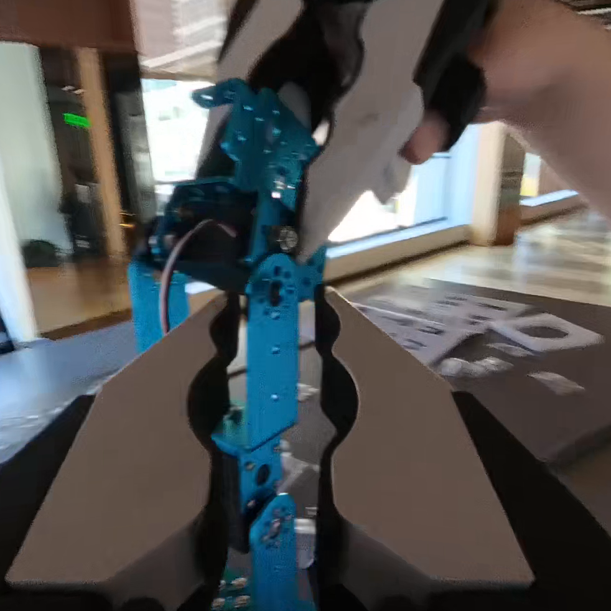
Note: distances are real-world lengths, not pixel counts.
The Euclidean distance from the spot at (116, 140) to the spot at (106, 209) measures four hundred twenty-one millimetres.
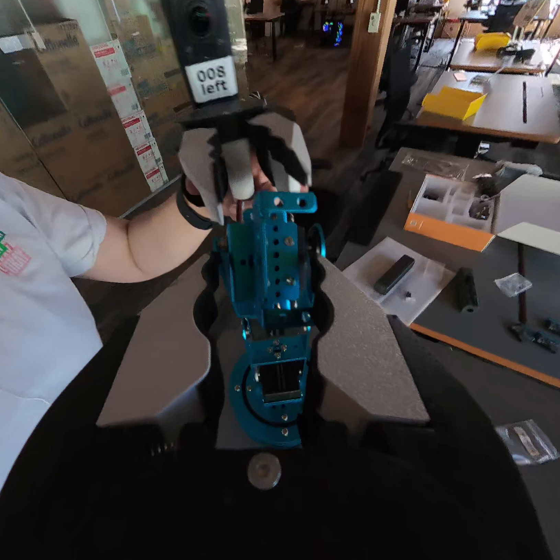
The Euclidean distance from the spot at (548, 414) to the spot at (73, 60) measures two thousand seven hundred ninety-eight millimetres.
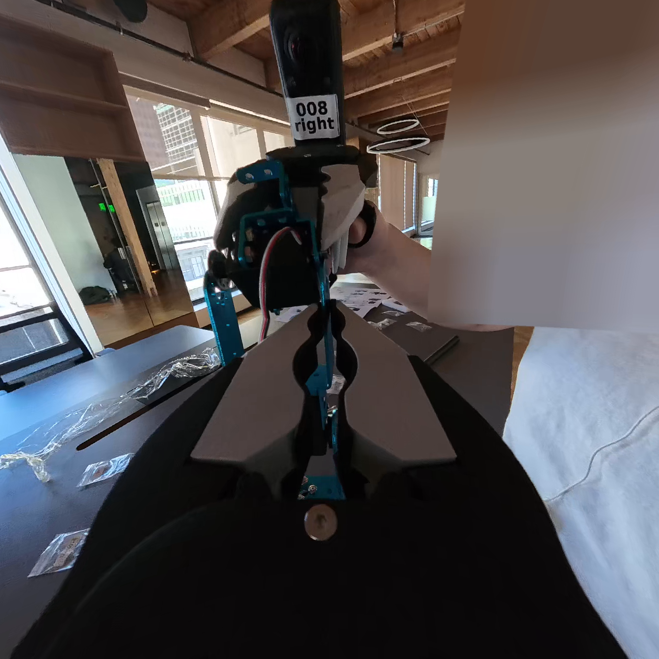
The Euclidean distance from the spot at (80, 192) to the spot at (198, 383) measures two thousand seven hundred eighty-seven millimetres.
